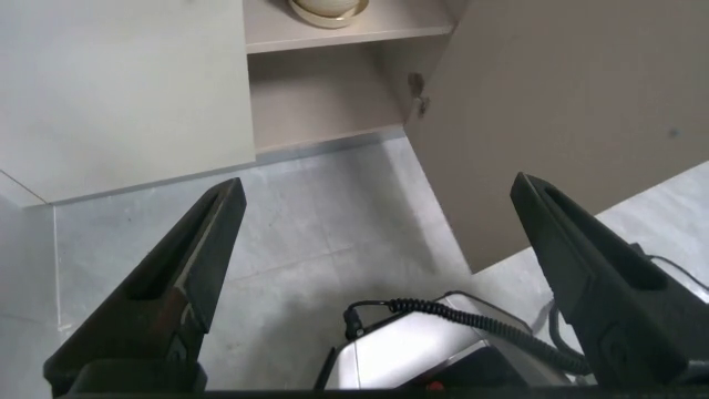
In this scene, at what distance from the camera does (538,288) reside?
3.047ft

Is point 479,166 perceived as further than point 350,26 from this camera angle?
Yes

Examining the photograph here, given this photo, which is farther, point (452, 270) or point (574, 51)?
point (452, 270)

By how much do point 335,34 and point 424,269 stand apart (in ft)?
1.865

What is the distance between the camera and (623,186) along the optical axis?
0.484 m

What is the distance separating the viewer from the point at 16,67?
1.345ft

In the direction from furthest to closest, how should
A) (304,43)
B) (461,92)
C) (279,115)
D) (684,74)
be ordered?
(279,115)
(461,92)
(304,43)
(684,74)

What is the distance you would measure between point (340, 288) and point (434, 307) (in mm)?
269

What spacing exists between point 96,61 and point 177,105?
5.05 inches

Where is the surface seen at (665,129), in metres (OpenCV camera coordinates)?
(0.380, -0.087, 0.423)

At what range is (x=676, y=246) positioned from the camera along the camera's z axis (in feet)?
3.297

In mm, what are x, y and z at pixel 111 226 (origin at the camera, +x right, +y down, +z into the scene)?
(-508, 54, 759)

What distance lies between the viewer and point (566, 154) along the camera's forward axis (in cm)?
54.3

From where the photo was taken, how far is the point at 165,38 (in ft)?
1.467

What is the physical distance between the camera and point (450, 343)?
0.584m

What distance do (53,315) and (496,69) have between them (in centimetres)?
91.6

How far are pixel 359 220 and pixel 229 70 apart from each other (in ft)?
1.578

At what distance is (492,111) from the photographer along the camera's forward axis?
0.640m

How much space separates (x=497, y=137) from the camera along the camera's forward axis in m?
0.648

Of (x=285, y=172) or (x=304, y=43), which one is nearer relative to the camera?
(x=304, y=43)

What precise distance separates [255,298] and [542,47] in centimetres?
70.0

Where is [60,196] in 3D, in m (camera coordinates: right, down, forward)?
(-0.526, -0.008, 0.645)

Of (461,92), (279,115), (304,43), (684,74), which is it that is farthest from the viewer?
(279,115)
